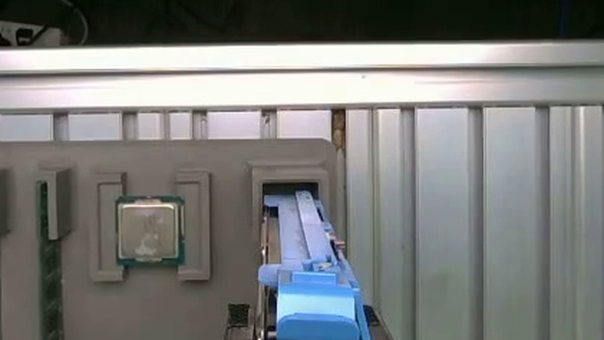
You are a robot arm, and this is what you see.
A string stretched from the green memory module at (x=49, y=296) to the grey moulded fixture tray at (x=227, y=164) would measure 5 inches.
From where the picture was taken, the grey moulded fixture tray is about 12 inches away.
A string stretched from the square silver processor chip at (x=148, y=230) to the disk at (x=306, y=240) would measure 6 inches.
